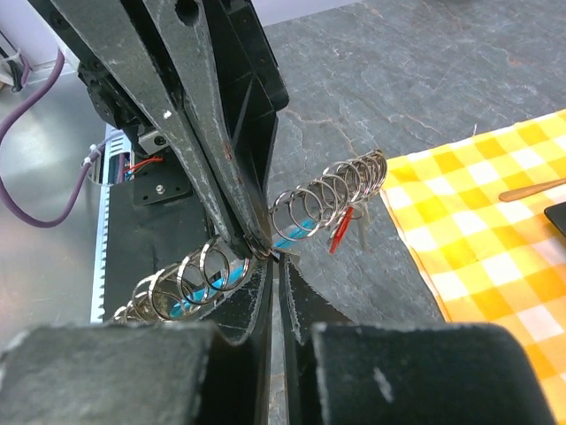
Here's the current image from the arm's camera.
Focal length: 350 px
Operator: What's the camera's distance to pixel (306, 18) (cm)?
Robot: Close to 60.1 cm.
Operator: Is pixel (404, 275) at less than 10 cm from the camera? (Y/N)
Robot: N
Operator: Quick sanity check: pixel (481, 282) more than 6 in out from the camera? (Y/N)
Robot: Y
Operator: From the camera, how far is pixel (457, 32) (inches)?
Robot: 20.3 in.
